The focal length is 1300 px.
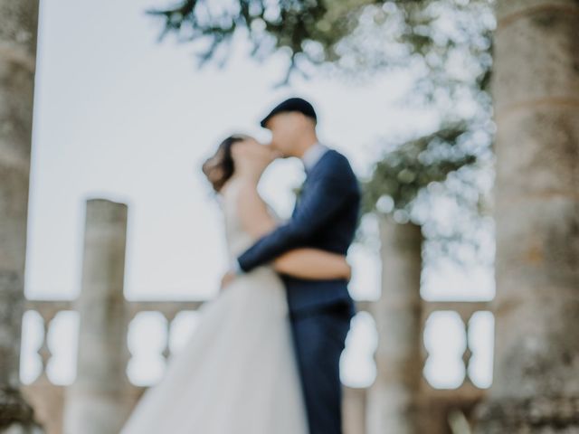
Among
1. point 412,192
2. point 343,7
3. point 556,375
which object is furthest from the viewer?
point 412,192

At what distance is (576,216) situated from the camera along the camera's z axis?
761cm

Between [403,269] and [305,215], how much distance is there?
11.9m

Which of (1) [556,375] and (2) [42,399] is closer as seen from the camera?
(1) [556,375]

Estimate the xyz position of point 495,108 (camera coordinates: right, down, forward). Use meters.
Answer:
(1.29, -0.67, 8.13)

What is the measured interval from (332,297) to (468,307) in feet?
39.7

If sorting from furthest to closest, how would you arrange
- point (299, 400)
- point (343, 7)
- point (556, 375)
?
point (343, 7) > point (556, 375) > point (299, 400)

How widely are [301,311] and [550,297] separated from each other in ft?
11.9

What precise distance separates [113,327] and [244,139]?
12517mm

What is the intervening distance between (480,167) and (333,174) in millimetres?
13644

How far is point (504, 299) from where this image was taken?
7.64 meters

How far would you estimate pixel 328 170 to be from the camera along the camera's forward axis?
412 cm

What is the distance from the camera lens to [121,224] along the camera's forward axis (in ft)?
54.3

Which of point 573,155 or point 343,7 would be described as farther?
point 343,7

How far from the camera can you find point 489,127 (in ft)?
56.8

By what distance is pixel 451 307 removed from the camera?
16.1 meters

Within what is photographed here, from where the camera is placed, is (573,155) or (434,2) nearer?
(573,155)

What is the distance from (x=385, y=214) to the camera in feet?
56.8

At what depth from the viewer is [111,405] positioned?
1628 centimetres

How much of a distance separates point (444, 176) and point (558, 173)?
9876 mm

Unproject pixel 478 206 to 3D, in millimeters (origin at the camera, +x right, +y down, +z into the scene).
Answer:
(2573, -142, 17766)

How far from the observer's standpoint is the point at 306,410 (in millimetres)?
4059

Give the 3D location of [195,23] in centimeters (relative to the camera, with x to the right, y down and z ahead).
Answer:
(-89, -185, 1241)
